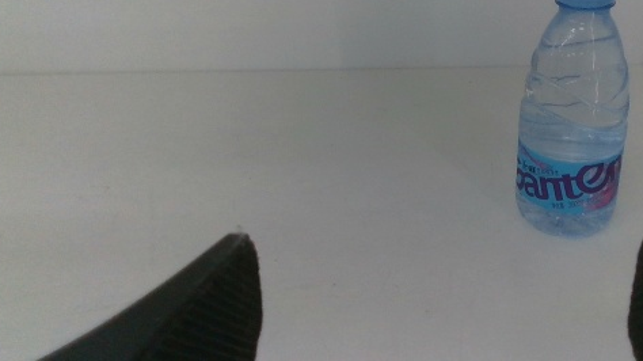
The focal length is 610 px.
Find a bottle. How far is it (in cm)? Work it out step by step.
Pixel: (574, 101)
Opposite edges: (524, 97), (629, 107)
Span in pixels = √((629 − 524)² + (107 − 97)²) = 105 px
Real span ≈ 6.4 cm
Distance from the camera = focal length × real span / span in pixels = 610 × 6.4 / 105 = 37.2 cm
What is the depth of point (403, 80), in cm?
62.4
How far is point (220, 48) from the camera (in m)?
0.637
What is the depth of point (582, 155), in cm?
37.1
